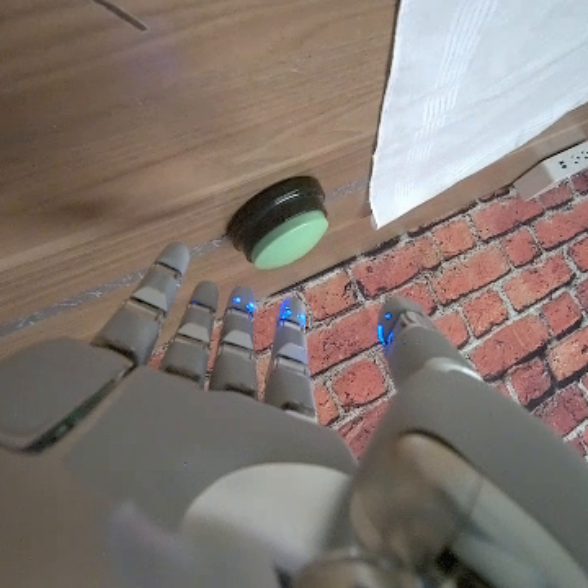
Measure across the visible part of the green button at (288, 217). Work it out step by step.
Actual size ≈ 7.7 cm
Edges: (240, 250), (323, 195)
Apparent size = √((323 - 240)² + (250 - 195)²) = 100 px
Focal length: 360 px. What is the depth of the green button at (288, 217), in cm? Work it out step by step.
Depth = focal length · actual size / apparent size = 360 · 7.7 / 100 = 27.7 cm
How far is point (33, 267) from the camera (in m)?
0.215
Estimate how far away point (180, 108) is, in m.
0.164
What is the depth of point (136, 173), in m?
0.187
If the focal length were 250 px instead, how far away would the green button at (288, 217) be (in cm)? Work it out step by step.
Depth = focal length · actual size / apparent size = 250 · 7.7 / 100 = 19.2 cm
